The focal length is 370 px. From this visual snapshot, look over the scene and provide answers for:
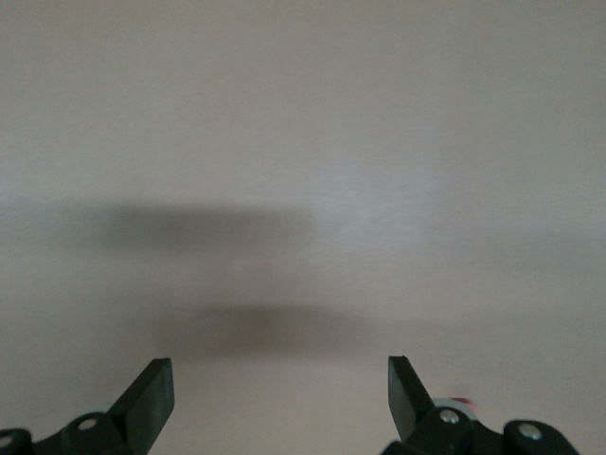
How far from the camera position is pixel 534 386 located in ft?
0.850

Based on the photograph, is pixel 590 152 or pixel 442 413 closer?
pixel 442 413

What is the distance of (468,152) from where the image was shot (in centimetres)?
25.1

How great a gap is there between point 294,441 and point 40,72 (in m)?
0.295

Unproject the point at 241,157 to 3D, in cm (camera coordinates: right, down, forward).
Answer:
(-4.2, -4.7, 24.2)

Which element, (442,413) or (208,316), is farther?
(208,316)

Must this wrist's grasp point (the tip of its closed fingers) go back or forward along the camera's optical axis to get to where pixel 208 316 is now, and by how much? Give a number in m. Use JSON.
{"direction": "forward", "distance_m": 0.080}

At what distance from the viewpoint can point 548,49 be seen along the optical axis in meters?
0.253

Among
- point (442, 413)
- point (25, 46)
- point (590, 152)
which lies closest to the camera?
point (442, 413)

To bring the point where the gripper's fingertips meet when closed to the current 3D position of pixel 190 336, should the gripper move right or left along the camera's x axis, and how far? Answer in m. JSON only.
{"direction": "left", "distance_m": 0.065}

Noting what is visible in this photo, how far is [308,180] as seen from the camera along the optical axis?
0.245m

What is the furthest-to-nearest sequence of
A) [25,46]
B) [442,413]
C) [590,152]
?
[590,152] > [25,46] > [442,413]

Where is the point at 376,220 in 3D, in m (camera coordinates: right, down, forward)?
(0.048, -0.006, 0.249)

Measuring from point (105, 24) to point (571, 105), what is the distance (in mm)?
320

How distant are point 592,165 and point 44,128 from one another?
14.66 inches

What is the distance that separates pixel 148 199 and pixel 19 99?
0.102 m

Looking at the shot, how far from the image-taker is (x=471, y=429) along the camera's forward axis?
9.8cm

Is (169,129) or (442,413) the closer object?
(442,413)

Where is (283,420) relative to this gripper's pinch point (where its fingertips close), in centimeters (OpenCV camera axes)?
(-0.4, 7.1, 8.6)

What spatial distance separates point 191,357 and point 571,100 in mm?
317

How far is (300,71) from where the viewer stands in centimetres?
24.3

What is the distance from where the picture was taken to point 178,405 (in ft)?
0.803

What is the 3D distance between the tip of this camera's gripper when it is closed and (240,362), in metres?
0.094

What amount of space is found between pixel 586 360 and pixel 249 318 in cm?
24.3

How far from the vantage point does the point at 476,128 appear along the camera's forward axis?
251mm

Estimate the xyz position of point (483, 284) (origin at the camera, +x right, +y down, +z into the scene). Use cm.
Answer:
(12.5, 3.9, 25.5)

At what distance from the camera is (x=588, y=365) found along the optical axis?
26.1 cm
